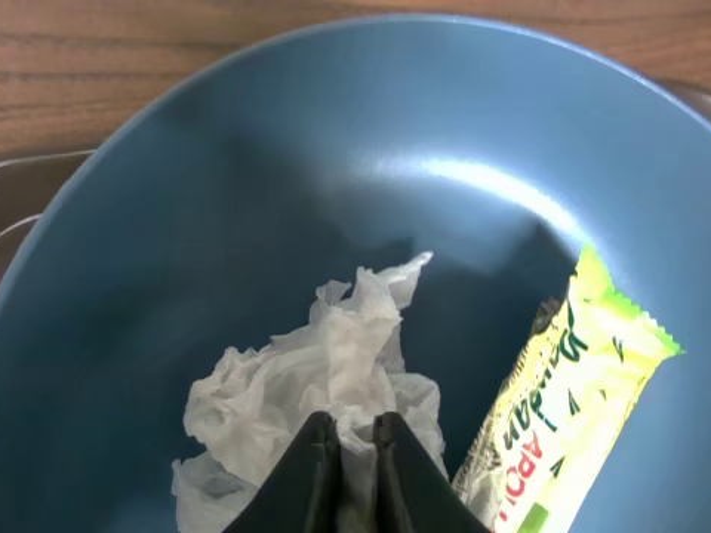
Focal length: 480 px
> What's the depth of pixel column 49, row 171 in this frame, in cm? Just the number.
14.0
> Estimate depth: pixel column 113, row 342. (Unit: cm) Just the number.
11.8
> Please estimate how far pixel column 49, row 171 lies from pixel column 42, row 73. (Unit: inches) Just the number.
1.5
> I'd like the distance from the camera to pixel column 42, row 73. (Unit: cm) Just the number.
15.3
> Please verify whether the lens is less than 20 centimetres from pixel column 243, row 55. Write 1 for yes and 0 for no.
1
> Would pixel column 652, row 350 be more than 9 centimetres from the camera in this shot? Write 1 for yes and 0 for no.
1
